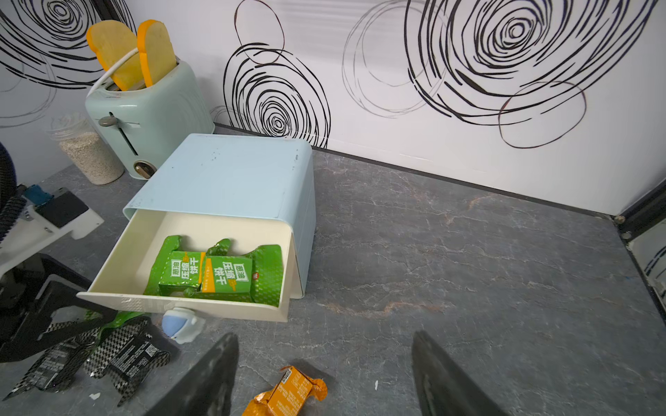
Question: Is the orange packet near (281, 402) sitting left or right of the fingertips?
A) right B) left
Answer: B

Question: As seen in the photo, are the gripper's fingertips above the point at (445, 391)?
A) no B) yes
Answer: B

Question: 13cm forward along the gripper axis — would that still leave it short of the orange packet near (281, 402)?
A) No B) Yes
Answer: A

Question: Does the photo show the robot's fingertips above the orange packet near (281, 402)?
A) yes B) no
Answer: A

